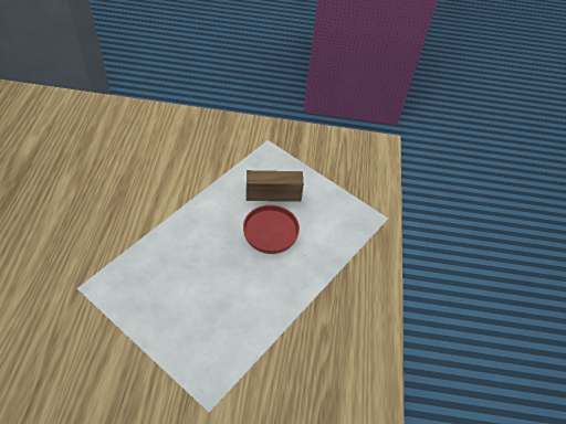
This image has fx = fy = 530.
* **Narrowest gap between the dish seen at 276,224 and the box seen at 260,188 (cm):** 1.6 centimeters
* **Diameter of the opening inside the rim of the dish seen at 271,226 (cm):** 7.8 centimeters
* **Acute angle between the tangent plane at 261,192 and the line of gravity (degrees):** 0 deg
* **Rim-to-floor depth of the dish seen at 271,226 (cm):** 1.0 centimeters
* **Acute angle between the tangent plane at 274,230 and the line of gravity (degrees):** 90 deg
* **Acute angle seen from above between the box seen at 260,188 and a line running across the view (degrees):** 2 deg
